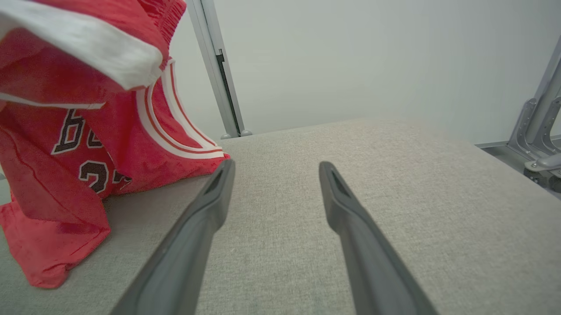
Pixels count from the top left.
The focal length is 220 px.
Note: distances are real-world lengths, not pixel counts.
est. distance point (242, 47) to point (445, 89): 0.637 m
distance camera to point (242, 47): 0.594 m
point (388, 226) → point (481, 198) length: 0.109 m
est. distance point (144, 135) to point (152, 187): 0.090 m
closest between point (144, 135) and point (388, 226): point (388, 226)
